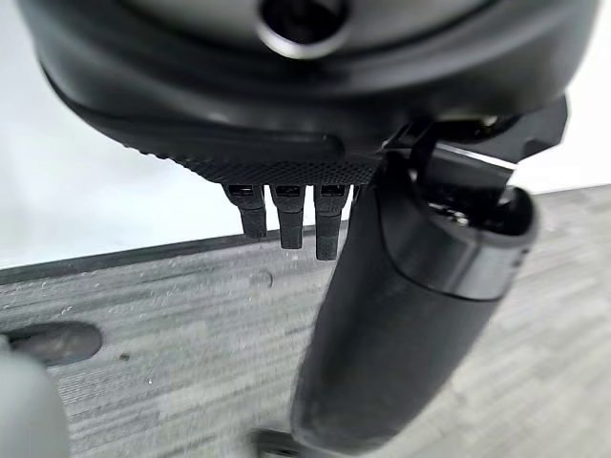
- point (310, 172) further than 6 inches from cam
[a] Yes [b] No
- b
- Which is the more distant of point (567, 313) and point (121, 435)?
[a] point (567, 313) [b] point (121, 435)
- a
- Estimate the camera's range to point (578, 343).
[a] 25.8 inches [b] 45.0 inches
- b
